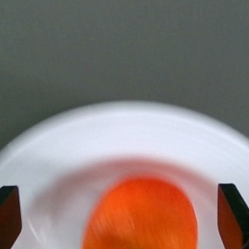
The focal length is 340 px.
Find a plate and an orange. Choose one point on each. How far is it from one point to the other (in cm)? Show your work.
Plate: at (140, 128), depth ≈ 19.9 cm
Orange: at (140, 232), depth ≈ 17.6 cm
Offset in the image plane ≈ 5.1 cm
Depth offset = 19.9 - 17.6 = 2.3 cm
Straight-line distance = √(offset in the image plane² + depth offset²) = √(5.1² + 2.3²) = 5.6 cm
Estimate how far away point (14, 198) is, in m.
0.145
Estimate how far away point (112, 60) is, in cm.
21.8
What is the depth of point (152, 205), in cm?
18.6
